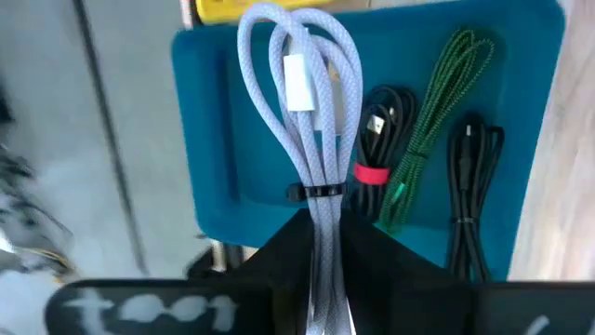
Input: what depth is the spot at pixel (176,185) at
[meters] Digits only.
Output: 1.7
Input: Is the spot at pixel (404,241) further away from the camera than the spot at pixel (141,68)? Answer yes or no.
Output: No
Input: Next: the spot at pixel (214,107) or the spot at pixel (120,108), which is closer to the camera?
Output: spot at pixel (214,107)
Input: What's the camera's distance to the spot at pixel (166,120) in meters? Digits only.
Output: 1.5
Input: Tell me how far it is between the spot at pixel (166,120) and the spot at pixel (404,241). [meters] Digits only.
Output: 1.5
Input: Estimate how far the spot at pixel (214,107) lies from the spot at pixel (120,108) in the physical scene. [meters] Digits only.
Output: 1.6
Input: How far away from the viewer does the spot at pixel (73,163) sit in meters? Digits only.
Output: 2.0
